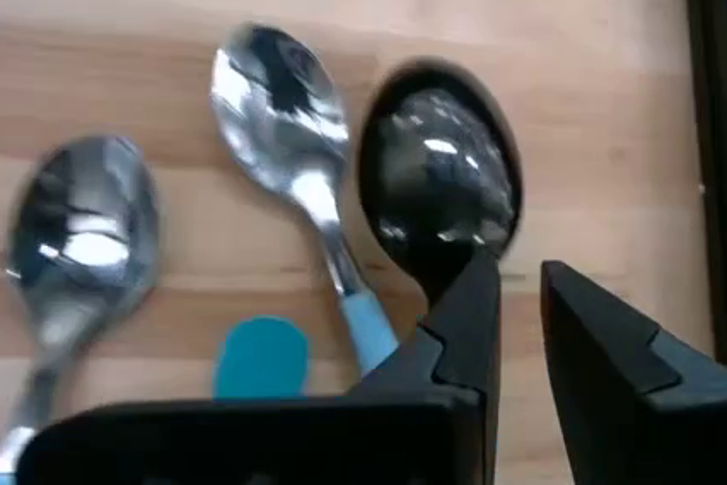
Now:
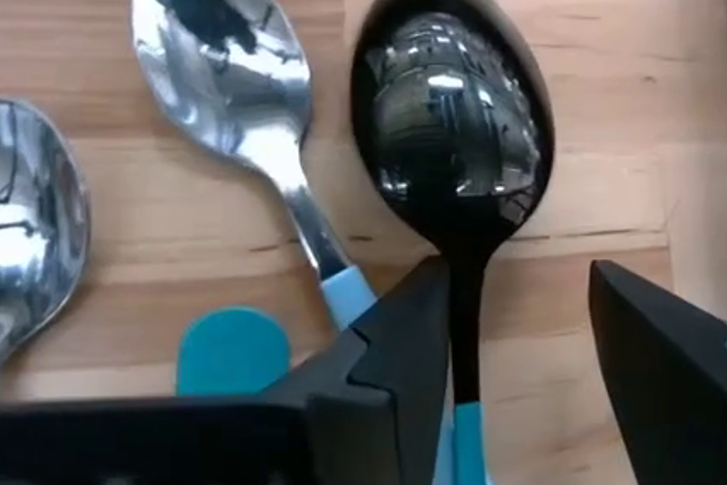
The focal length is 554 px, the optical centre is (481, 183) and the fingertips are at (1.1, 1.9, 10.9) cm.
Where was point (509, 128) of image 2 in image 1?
[489, 189]
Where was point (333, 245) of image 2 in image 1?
[352, 270]
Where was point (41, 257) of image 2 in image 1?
[125, 261]
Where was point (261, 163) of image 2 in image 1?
[305, 200]
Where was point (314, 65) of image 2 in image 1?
[350, 124]
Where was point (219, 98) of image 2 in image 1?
[276, 145]
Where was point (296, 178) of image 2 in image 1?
[330, 214]
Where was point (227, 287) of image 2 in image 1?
[262, 299]
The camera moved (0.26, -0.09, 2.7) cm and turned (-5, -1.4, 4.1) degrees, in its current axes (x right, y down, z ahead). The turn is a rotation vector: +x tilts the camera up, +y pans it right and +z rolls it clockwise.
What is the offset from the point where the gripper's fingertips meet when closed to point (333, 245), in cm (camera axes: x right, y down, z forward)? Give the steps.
Match in image 1: (352, 270)
Lens distortion: small
Without the rotation = (352, 270) rotated by (5, 1.4, -4.1) degrees = (372, 229)
Parallax in x = 372 - 333 = 39 px
Pixels from centre = 372 - 481 = -109 px
Depth = (focal length * move right - pixels from centre * move ahead) / parallax = (554 * 0.26 - (-109) * 2.7) / 39 = (144.04 - (-294.3)) / 39 = 438.34 / 39 = 11.2 cm
Right of the camera = (x - centre x) * depth / focal length = (333 - 481) * 11.2 / 554 = -3.0 cm
Down from the camera = (y - centre y) * depth / focal length = (245 - 183) * 11.2 / 554 = 1.3 cm
From the fingertips = (right, down, depth) - fingertips = (-3.0, 1.3, 11.2) - (1.1, 1.9, 10.9) = (-4.1, -0.6, 0.3) cm
If I closed now, would that point be between the fingertips? maybe
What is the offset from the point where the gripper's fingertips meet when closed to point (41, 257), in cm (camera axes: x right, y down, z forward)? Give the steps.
Match in image 1: (125, 261)
Lens distortion: small
Without the rotation = (125, 261) rotated by (5, 1.4, -4.1) degrees = (152, 235)
Parallax in x = 152 - 41 = 111 px
Pixels from centre = 152 - 481 = -329 px
Depth = (focal length * move right - pixels from centre * move ahead) / parallax = (554 * 0.26 - (-329) * 2.7) / 111 = (144.04 - (-888.3)) / 111 = 1032.34 / 111 = 9.3 cm
Right of the camera = (x - centre x) * depth / focal length = (41 - 481) * 9.3 / 554 = -7.4 cm
Down from the camera = (y - centre y) * depth / focal length = (257 - 183) * 9.3 / 554 = 1.2 cm
From the fingertips = (right, down, depth) - fingertips = (-7.4, 1.2, 9.3) - (1.1, 1.9, 10.9) = (-8.5, -0.7, -1.6) cm
If I closed now, would that point be between the fingertips? no
